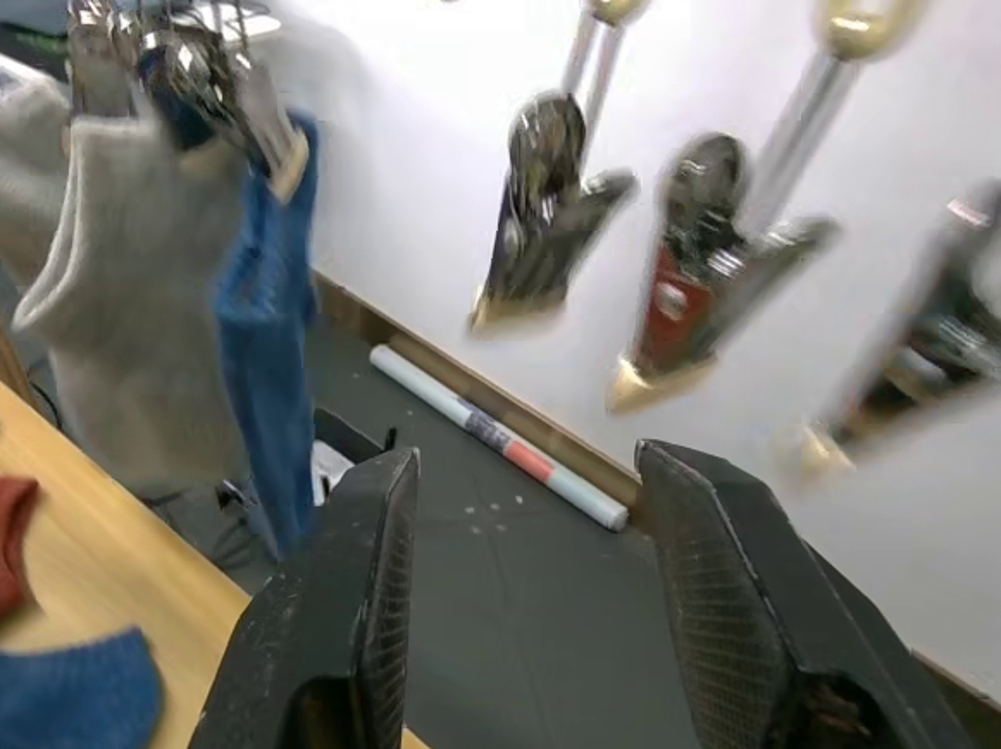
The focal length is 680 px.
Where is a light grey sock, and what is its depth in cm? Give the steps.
Pixel: (6, 162)
Edge pixels: (5, 90), (5, 269)
Size in pixels = 269 − 90 = 179 px
Actual size ≈ 6.0 cm
Depth = focal length × actual size ÷ size in pixels = 680 × 6.0 ÷ 179 = 22.8 cm
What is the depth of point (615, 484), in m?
1.212
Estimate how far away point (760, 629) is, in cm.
6.3
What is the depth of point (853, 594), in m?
0.065
